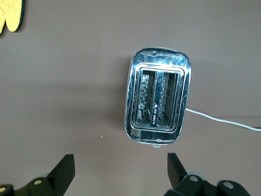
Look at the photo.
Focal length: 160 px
Using depth, how far is the silver two-slot toaster at (158, 102) from pixel (211, 152)? Use a full sentence.
Measured in 3D, the distance from the silver two-slot toaster at (158, 102) to pixel (211, 152) is 14.8 inches.
Find the distance between the silver two-slot toaster at (158, 102) and the camera. Use a full sentence.
The picture puts the silver two-slot toaster at (158, 102) at a depth of 15.7 inches.
How far off is pixel (162, 34) from pixel (141, 125)? Use a full sentence.
A string stretched from pixel (141, 125) to pixel (162, 34) would measure 12.9 inches.
Tell me if pixel (141, 125) is farther away than pixel (162, 34).
no
what is distance of pixel (151, 45) to the camera
Use a full sentence.
The camera is separated from pixel (151, 45) by 21.6 inches.
What's the depth of pixel (72, 97) in this frame? Use a full sentence.
The distance from the camera to pixel (72, 97) is 23.1 inches.
